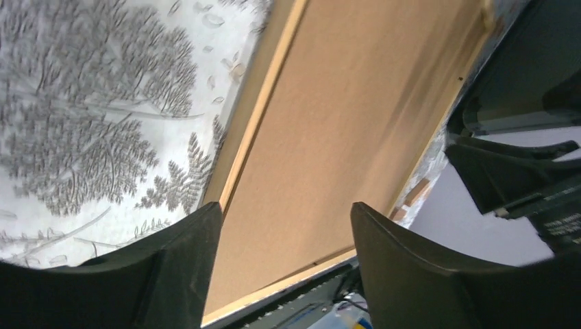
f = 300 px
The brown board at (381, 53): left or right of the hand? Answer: right
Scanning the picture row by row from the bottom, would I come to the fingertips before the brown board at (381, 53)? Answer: yes
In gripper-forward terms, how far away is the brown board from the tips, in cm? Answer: 16.8
